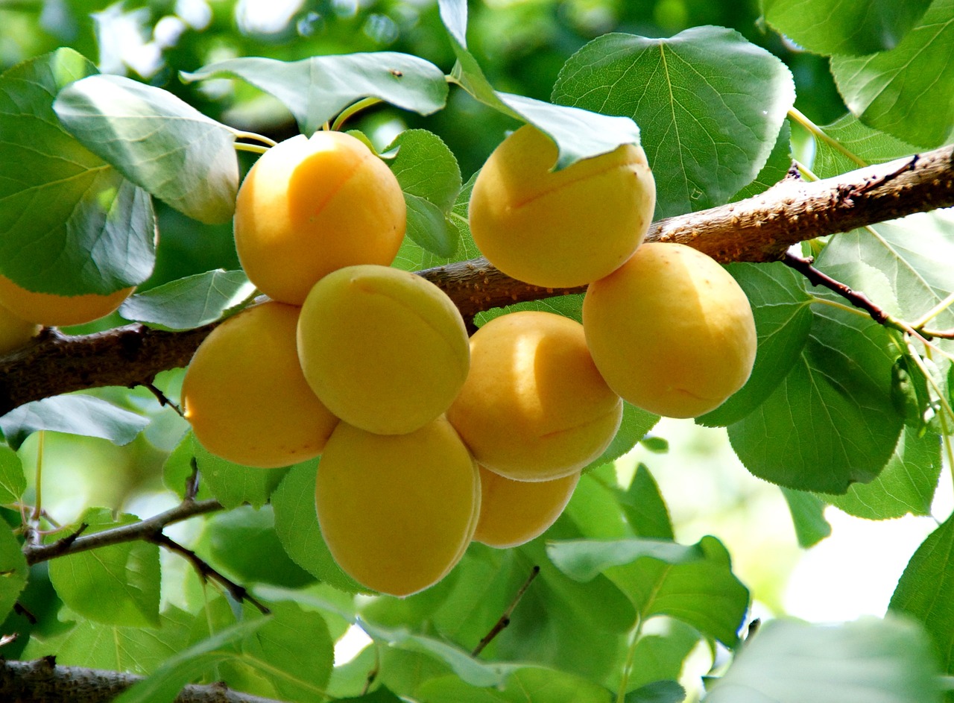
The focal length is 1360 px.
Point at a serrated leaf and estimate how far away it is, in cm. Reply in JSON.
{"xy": [337, 82], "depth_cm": 27.9}
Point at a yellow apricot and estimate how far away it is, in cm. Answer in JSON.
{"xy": [559, 211], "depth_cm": 30.1}
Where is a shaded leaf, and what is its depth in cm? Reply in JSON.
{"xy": [687, 106], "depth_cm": 37.1}
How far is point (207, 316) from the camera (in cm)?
32.9
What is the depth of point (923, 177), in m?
0.326
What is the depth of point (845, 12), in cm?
34.8
